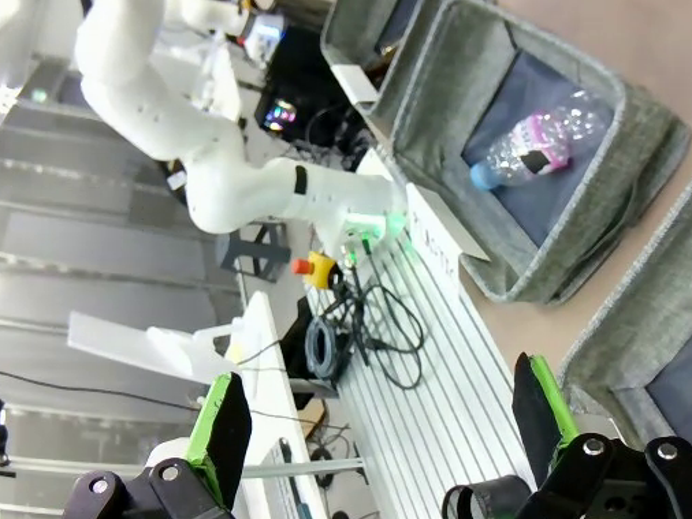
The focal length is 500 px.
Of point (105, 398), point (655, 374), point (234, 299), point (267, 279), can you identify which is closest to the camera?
point (655, 374)

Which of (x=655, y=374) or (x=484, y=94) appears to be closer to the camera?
(x=655, y=374)

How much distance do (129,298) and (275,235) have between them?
1.127 meters

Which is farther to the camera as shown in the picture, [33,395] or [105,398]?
[105,398]

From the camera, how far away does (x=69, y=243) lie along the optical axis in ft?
10.471

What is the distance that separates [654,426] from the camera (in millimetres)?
337

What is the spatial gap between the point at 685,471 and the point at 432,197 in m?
0.498

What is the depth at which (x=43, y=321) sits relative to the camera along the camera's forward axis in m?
2.707

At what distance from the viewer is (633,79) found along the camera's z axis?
404mm

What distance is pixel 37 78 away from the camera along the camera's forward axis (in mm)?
3968

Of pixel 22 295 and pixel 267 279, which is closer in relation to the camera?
pixel 22 295

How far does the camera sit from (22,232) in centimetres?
295.1

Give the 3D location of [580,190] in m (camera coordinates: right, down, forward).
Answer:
(0.175, -0.052, 0.341)

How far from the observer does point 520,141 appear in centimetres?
46.0

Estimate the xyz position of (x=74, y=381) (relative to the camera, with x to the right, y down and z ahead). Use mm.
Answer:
(-1618, 723, 2604)

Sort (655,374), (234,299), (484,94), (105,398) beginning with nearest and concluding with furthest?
1. (655,374)
2. (484,94)
3. (105,398)
4. (234,299)

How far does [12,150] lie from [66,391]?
2062mm

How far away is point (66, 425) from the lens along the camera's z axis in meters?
2.453

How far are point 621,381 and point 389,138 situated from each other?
1.375 ft

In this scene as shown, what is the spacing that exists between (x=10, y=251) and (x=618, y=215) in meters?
3.473

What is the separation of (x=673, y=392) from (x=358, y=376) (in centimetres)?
72.9

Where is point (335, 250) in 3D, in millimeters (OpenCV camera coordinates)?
(-22, -19, 1041)

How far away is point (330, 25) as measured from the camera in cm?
80.4
